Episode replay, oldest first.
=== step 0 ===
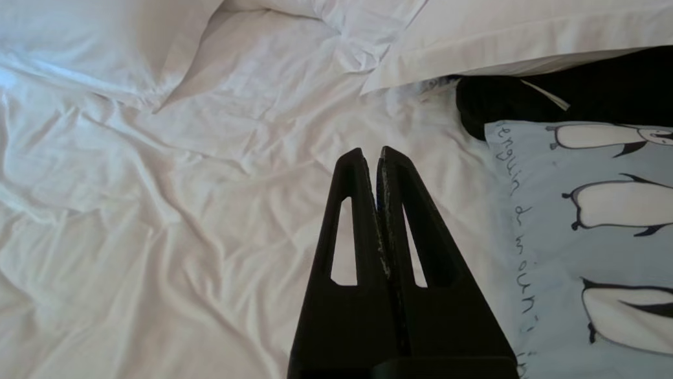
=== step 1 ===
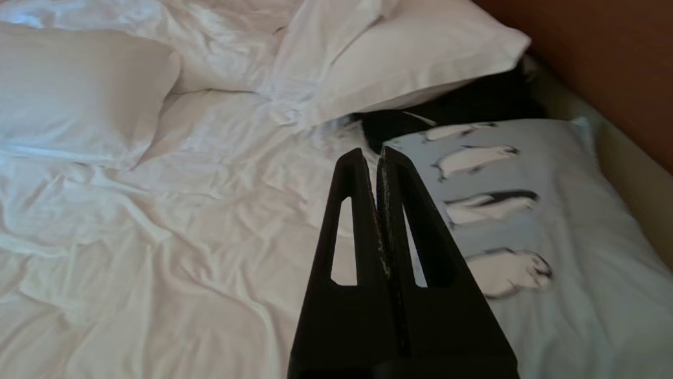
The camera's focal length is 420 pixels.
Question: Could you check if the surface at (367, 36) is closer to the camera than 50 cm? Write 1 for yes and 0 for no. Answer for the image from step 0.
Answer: 0

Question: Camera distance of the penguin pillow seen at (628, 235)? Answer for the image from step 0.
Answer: It's roughly 35.8 cm from the lens.

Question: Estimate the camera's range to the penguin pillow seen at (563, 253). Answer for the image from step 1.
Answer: It's about 46.2 cm away.

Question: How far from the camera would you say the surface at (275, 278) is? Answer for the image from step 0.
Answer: Maybe 49.9 cm.

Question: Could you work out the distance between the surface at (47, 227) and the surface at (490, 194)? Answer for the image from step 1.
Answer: I get 76.8 cm.

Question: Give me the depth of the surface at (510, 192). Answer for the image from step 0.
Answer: Somewhere near 49.8 cm.

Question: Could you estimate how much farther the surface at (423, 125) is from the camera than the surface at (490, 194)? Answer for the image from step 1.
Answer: My estimate is 34.8 cm.

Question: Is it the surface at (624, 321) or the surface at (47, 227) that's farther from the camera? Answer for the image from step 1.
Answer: Looks like the surface at (47, 227).

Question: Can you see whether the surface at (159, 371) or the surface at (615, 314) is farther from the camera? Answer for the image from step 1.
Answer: The more distant is the surface at (159, 371).

